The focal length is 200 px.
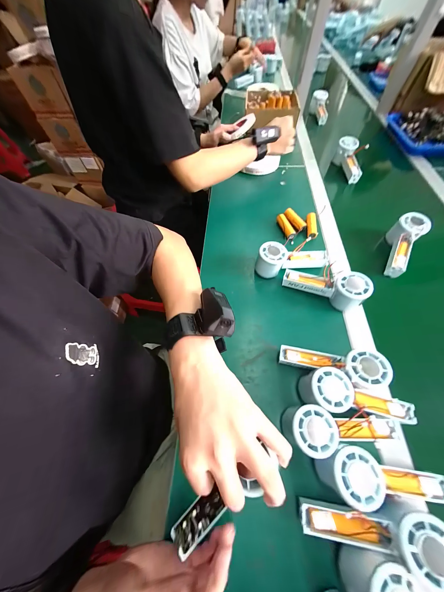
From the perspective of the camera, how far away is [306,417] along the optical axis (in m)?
0.263

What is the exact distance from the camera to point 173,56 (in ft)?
2.701

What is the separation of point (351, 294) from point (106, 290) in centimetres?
38.9

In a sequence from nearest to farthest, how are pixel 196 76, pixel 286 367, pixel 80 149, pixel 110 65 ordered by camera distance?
pixel 286 367
pixel 110 65
pixel 196 76
pixel 80 149

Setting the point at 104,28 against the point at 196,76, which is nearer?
the point at 104,28

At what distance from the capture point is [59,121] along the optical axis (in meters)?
1.059

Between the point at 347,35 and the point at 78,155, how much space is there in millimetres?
2098

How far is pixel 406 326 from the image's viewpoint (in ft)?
2.790

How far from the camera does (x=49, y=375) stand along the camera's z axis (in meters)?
0.177

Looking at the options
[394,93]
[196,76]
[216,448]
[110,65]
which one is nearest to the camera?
[216,448]

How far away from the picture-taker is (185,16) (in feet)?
2.763

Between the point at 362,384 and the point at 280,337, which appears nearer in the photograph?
the point at 362,384

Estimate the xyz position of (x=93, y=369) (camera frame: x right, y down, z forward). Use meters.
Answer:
(-0.141, 0.081, 0.219)

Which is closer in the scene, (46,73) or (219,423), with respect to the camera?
(219,423)

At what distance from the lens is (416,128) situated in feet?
2.278

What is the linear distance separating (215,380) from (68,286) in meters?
0.180

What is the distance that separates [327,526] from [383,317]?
95.0cm

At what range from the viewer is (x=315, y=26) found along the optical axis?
716mm

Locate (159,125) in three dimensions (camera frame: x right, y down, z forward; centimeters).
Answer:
(-12.6, -34.4, 40.1)

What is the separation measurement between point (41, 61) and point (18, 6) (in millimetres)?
195

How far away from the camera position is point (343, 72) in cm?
109.9

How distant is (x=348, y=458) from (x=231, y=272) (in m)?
0.364

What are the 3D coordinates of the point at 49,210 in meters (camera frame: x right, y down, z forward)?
(-0.164, -0.081, 0.190)
